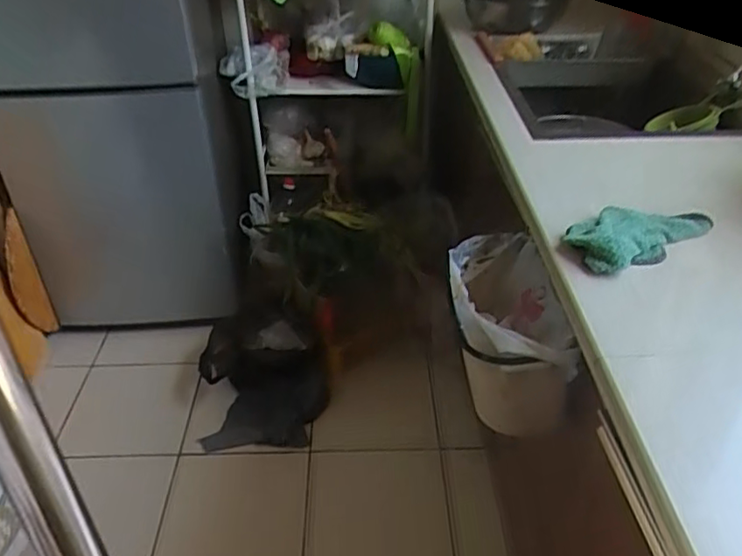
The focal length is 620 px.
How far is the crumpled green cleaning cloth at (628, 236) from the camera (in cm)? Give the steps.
Endpoints: (575, 249), (709, 216)
Actual size ≈ 17.0 cm
Apparent size = √((709 - 575)² + (249 - 216)²) = 138 px
Distance = focal length · actual size / apparent size = 620 · 17.0 / 138 = 76.4 cm
